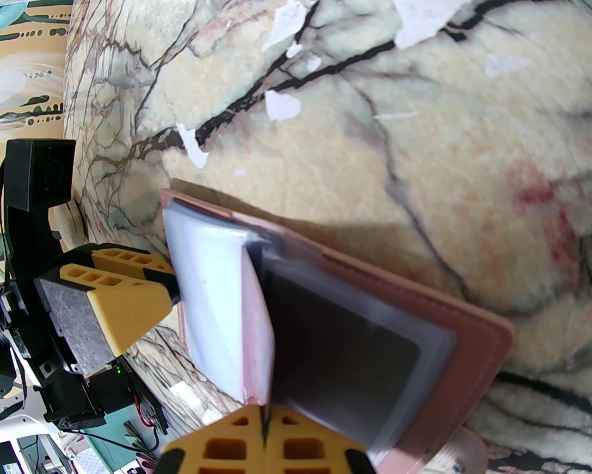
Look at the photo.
**Looking at this photo, is the spot at pixel [341, 36] or the spot at pixel [85, 277] farther from where the picture was taken?**
spot at pixel [85, 277]

**Looking at this photo, is the spot at pixel [322, 283] or the spot at pixel [463, 386] farther from where the picture was taken?**
spot at pixel [322, 283]

**Looking at this photo, is the spot at pixel [441, 290] or the spot at pixel [83, 153] farther from where the picture was taken?**
spot at pixel [83, 153]

**How far is the spot at pixel [501, 170] from where the picture was taken in centimetres? Digits only.**
5.2

